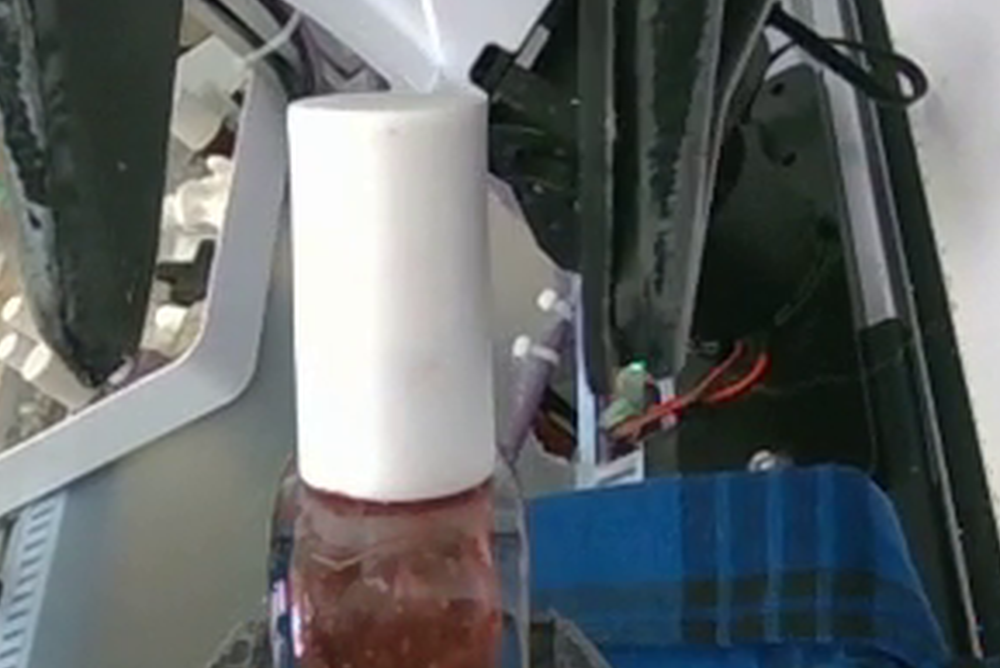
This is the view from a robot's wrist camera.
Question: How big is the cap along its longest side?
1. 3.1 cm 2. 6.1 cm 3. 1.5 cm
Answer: 1.

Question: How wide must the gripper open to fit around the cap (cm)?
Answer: 1.5 cm

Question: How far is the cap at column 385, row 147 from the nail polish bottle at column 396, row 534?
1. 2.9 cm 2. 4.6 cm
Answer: 1.

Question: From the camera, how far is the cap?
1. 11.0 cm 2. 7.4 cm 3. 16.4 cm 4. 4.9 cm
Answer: 1.

